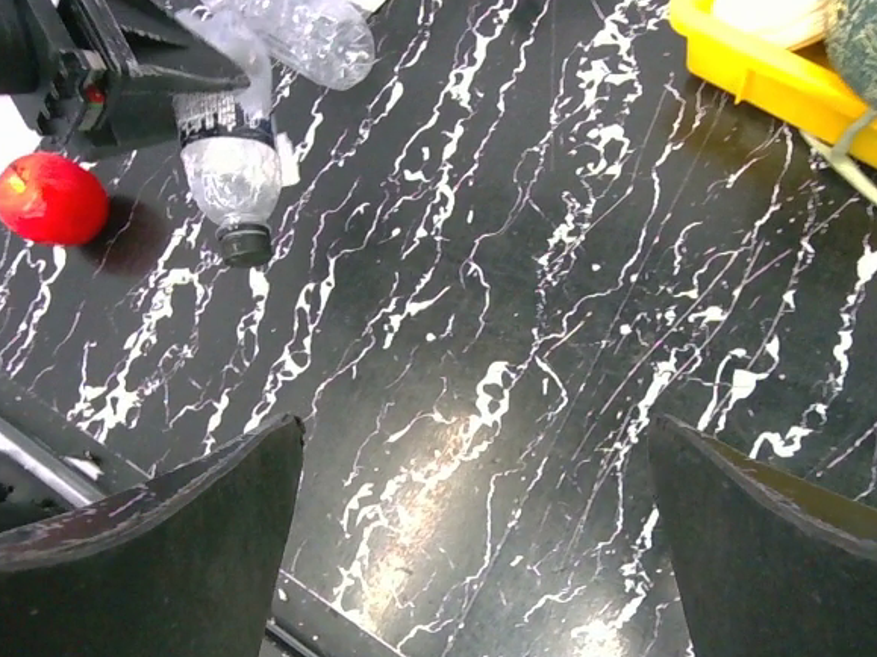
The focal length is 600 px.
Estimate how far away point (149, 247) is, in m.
0.515
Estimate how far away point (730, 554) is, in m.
0.098
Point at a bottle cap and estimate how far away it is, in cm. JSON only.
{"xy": [246, 242], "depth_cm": 34.8}
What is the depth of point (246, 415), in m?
0.453
